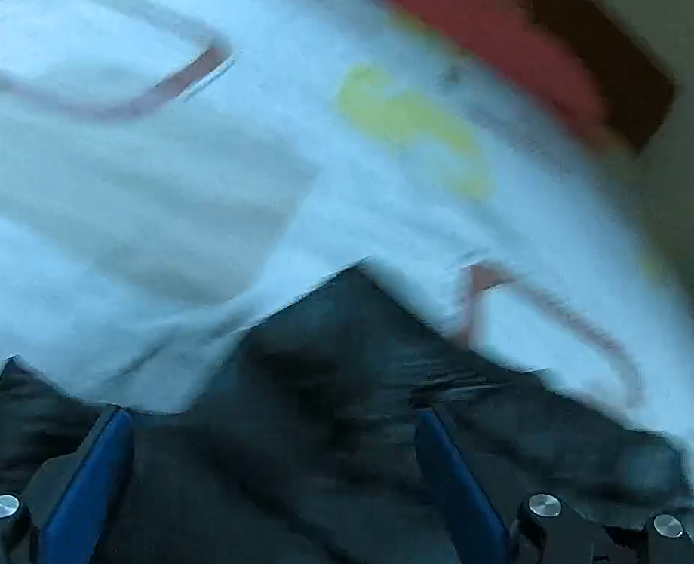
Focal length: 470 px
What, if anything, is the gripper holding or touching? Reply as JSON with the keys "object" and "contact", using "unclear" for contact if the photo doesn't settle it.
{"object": "dark cloth", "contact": "unclear"}
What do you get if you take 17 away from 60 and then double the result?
You get 86, because 60 minus 17 is 43 and twice 43 is 86.
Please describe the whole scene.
A dark piece of cloth lies crumpled in front of a gripper with two blue fingers. Beneath and beyond it is a pale sheet with red-brown outlines, a yellow shape and a greyish patch. Something red and something dark brown are at the upper right, and the picture is blurred.
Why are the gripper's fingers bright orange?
They aren't orange; they're blue.
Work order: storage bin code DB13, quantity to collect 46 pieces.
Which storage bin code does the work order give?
The work order gives storage bin code DB13.
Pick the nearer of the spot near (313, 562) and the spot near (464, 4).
From the camera's viewpoint, the closer of the spot near (313, 562) and the spot near (464, 4) is the spot near (313, 562).
